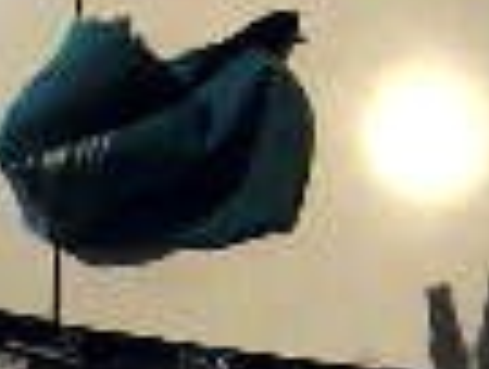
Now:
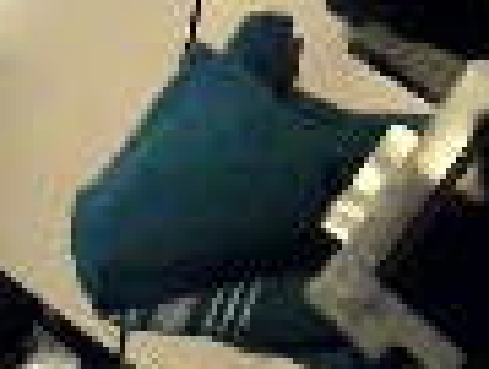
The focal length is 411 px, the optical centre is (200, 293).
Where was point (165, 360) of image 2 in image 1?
[91, 304]
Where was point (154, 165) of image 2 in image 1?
[36, 79]
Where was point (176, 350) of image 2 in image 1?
[98, 290]
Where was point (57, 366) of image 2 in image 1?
out of view
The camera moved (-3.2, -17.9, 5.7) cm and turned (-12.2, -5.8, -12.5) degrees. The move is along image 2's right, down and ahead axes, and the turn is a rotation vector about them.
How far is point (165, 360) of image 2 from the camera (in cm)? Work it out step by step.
Match in image 1: (91, 304)
Lens distortion: small
Without the rotation = (91, 304) rotated by (12.2, 5.8, 12.5) degrees = (142, 197)
Disparity in y = 197 - 360 = -163 px
Pixels from centre = 197 - 293 = -96 px
Depth = (focal length * move down - pixels from centre * move ahead) / disparity = (411 * (-17.9) - (-96) * 5.7) / (-163) = (-7356.9 - (-547.2)) / (-163) = -6809.7 / (-163) = 41.8 cm
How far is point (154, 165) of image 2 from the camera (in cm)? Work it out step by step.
Match in image 1: (36, 79)
Lens distortion: too large to triangulate
Depth by eye ≈ 18.9 cm
